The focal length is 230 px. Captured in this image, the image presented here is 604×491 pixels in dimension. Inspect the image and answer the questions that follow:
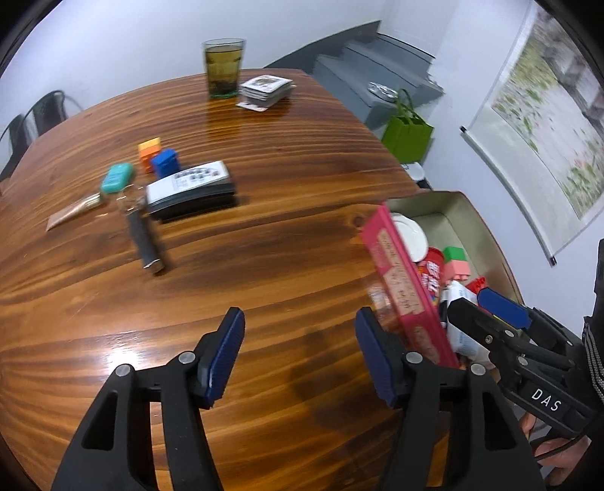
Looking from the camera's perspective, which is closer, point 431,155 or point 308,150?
point 308,150

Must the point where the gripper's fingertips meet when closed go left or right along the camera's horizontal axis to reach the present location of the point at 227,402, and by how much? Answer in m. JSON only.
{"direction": "left", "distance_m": 0.060}

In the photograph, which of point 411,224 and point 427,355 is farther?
point 411,224

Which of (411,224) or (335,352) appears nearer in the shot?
(335,352)

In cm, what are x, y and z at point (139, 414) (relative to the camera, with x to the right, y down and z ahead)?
(-5.1, 5.3, 4.8)

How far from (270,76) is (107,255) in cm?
45.9

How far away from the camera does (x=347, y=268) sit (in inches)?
9.58

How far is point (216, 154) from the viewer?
302mm

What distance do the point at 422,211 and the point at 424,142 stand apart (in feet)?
3.488

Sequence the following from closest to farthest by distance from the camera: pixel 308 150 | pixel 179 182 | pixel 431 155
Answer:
pixel 179 182
pixel 308 150
pixel 431 155

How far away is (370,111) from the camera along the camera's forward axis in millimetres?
1014

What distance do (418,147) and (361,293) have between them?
1.192 m

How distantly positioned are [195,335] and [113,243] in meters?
0.153

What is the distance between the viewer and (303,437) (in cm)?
15.4

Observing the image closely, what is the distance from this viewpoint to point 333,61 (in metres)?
1.314

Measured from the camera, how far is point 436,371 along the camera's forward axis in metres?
0.063

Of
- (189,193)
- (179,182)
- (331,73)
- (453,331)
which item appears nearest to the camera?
(453,331)

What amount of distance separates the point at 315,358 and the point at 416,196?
21.1 centimetres

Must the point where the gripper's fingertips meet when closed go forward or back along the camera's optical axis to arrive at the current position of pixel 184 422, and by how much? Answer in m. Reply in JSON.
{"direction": "back", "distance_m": 0.086}

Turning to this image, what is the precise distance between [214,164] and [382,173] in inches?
10.01

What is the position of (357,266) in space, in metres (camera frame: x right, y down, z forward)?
(0.065, 0.015, 0.247)

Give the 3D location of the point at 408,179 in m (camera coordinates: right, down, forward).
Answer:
(0.189, -0.125, 0.350)

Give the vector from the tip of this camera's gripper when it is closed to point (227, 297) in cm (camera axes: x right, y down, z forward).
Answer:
(-6.6, 0.7, 7.7)

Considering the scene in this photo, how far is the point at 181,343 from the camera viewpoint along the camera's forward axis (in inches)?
7.00

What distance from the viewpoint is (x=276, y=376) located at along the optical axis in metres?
0.179

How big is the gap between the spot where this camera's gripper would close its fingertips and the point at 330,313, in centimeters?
9.4

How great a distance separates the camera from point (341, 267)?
0.798 feet
